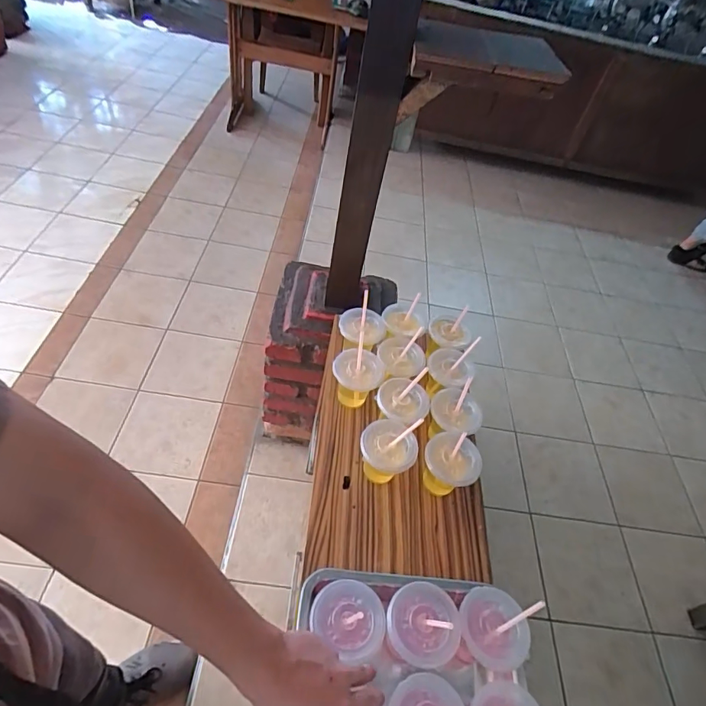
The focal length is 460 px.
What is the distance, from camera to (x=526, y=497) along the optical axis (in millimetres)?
1462

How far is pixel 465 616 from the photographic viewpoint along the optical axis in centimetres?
58.8

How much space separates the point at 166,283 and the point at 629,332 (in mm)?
2062

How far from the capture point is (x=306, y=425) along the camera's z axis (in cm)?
142.9

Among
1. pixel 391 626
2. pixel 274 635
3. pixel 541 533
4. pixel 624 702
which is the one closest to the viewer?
pixel 274 635

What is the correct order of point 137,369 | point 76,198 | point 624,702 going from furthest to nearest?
point 76,198
point 137,369
point 624,702

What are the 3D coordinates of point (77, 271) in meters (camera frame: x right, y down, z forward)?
(-1.148, -0.339, 1.907)

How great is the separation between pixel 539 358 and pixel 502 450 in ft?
1.693

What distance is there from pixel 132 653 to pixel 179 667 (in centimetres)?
14.0

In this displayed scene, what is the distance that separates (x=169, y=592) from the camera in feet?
1.243

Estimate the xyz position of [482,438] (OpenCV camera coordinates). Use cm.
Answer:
(44.4, 29.2, 156.8)

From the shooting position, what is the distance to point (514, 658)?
559 millimetres

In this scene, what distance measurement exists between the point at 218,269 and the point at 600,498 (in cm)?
173.6

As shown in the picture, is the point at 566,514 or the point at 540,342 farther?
the point at 540,342

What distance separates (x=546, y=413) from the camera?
168.8cm

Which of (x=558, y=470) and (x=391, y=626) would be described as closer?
(x=391, y=626)

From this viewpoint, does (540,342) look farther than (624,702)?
Yes

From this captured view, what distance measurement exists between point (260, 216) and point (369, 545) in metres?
1.956

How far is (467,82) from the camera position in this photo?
0.726 meters

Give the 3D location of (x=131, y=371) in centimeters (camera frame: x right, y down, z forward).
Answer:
(-81.3, 6.9, 167.7)

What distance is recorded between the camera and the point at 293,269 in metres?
1.282

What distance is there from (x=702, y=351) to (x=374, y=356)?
1.897m

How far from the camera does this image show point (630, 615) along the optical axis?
1.263 metres
